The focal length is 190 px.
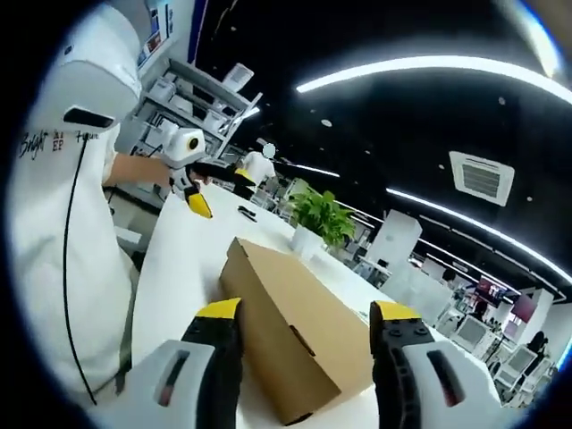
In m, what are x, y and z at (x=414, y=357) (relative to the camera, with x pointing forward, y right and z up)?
(0.044, 0.042, -0.051)

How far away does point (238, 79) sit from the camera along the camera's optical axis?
1296 mm

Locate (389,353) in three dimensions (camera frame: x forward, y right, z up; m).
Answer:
(0.053, 0.035, -0.053)

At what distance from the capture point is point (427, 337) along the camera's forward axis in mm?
54

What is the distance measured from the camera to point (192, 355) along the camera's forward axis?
5.2 centimetres

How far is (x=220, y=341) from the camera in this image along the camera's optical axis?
6.5 centimetres

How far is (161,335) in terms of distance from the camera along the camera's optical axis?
0.420 feet

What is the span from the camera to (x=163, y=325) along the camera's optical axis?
144 millimetres

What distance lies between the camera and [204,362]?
1.98 inches

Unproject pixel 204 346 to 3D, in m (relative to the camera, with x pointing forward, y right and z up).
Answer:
(0.058, -0.041, -0.055)

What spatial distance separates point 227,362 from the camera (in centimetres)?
5.8

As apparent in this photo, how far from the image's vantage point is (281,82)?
8.346 feet
